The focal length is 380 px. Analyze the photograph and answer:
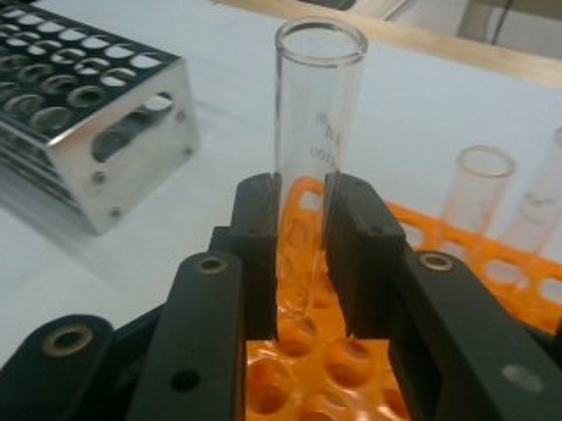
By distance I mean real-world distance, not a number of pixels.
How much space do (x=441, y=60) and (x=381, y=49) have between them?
0.058 m

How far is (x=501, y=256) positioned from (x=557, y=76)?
328 millimetres

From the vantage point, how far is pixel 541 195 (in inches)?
5.07

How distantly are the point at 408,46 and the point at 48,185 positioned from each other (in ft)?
1.278

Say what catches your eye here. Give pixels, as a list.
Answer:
- glass test tube (315, 132)

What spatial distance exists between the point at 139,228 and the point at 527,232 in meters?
0.207

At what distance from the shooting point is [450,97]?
0.332 meters

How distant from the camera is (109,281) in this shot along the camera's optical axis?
8.55 inches

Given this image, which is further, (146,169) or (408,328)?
(146,169)

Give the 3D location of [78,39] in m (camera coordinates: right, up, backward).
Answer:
(-0.136, 0.115, -0.252)

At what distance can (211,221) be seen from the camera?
0.806 ft

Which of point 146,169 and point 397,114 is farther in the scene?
point 397,114

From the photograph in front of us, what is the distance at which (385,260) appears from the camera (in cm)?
7.7

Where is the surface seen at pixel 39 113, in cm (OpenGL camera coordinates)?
(-12.8, 5.2, -19.9)

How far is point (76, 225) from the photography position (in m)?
0.243

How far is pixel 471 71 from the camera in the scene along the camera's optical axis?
0.359 meters

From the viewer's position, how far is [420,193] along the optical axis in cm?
25.9

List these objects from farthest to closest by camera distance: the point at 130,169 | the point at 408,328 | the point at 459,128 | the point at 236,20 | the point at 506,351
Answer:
the point at 236,20, the point at 459,128, the point at 130,169, the point at 408,328, the point at 506,351
